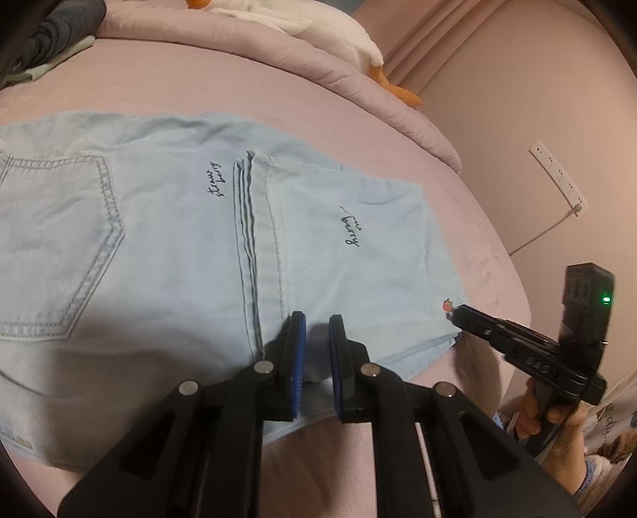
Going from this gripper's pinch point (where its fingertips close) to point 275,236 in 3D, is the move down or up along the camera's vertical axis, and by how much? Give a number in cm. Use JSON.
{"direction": "up", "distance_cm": 4.8}

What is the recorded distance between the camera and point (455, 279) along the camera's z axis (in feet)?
0.816

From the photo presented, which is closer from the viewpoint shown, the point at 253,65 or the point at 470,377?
the point at 470,377

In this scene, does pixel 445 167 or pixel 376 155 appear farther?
pixel 445 167

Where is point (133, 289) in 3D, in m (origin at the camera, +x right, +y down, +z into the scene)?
(-0.075, 0.011, 0.077)

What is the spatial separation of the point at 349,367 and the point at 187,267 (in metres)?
0.079

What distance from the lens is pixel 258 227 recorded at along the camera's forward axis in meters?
0.131

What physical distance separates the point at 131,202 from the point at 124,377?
0.259 feet

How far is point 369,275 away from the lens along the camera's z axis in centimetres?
16.7

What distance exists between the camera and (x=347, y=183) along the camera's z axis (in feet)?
0.685

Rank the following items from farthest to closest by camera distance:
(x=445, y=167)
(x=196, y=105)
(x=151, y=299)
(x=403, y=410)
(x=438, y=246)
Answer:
(x=445, y=167) > (x=438, y=246) > (x=196, y=105) > (x=151, y=299) > (x=403, y=410)

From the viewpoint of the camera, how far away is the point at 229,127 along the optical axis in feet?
0.487

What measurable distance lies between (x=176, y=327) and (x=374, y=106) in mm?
631

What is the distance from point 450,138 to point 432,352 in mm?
1423

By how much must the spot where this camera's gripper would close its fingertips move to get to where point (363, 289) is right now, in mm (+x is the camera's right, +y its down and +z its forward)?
(28, -16, 26)

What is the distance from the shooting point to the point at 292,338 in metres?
0.094

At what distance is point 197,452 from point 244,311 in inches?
2.65

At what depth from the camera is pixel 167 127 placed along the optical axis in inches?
4.66

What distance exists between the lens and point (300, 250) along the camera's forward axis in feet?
0.468

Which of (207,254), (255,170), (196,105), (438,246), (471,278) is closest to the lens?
(207,254)

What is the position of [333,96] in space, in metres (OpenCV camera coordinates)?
(0.029, -0.355, 0.442)

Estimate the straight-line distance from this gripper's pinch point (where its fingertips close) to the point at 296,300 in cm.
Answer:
2.0

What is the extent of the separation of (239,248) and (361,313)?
0.263 feet

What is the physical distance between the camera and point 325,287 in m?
0.141

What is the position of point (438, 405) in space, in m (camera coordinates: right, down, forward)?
(0.034, 0.041, 0.055)

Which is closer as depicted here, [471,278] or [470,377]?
[470,377]

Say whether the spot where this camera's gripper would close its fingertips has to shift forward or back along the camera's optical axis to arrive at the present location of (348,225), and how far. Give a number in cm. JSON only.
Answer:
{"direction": "forward", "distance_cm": 5.1}
